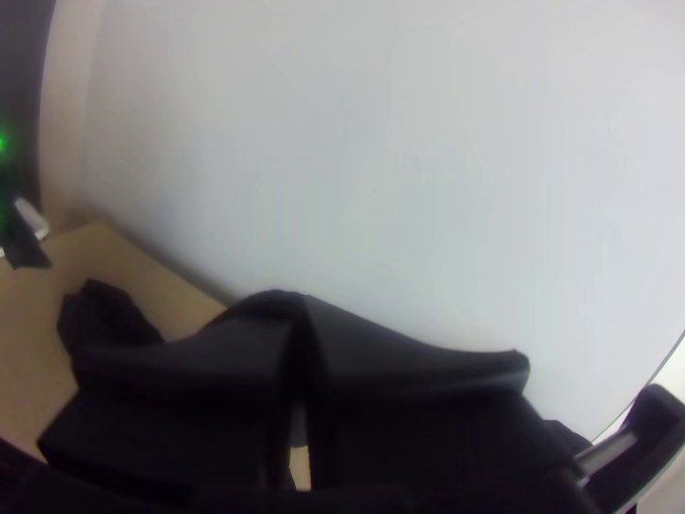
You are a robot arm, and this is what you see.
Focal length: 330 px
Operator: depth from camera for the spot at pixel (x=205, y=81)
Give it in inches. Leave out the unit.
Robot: 23.5
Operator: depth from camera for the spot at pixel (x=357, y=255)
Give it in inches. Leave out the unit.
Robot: 25.2
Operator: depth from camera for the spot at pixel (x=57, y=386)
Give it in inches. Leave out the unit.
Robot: 12.7
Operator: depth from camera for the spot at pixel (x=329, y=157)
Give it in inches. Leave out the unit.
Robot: 22.9
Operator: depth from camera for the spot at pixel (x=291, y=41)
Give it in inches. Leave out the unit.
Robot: 20.2
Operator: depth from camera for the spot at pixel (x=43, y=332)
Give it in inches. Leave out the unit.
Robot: 14.9
